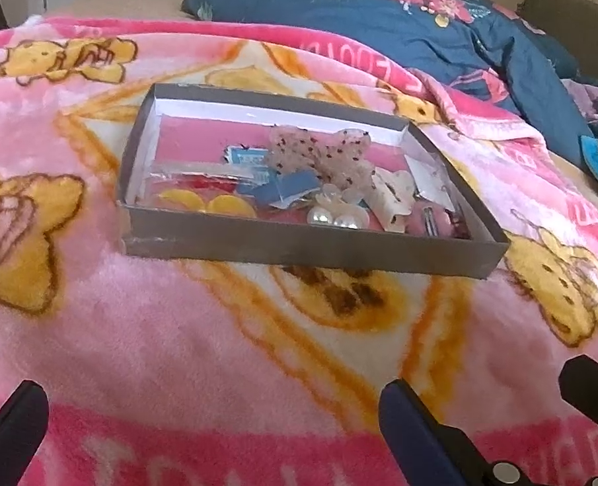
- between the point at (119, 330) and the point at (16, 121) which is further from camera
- the point at (16, 121)
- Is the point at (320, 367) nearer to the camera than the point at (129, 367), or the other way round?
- the point at (129, 367)
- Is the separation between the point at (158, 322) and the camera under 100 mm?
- no
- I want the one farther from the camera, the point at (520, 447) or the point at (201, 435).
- the point at (520, 447)
